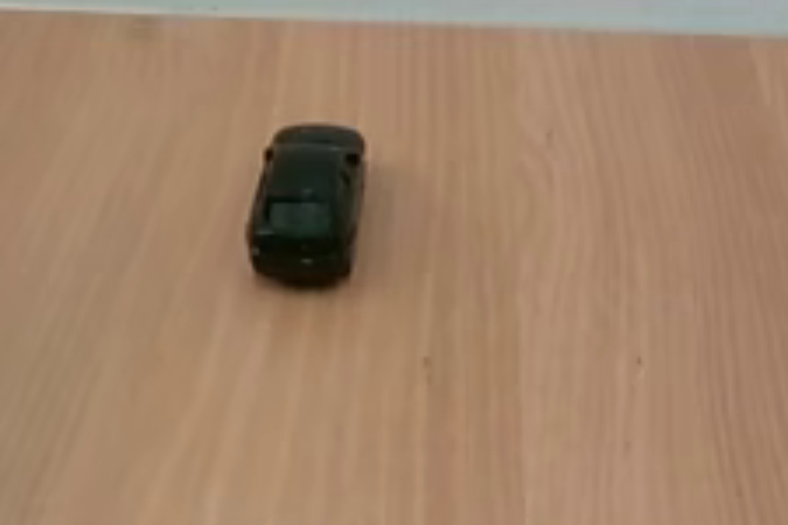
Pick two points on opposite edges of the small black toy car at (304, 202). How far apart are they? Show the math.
Real span ≈ 2.7 cm
Edge pixels: (257, 197), (358, 209)
Apparent span = √((358 − 257)² + (209 − 197)²) = 102 px
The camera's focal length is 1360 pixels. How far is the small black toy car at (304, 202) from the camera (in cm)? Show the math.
Depth = focal length × real span / apparent span = 1360 × 2.7 / 102 = 36.0 cm
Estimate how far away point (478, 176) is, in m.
0.407
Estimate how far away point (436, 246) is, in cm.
37.7
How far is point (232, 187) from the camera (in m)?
0.396
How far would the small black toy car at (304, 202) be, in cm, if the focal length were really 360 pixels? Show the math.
Depth = focal length × real span / apparent span = 360 × 2.7 / 102 = 9.5 cm
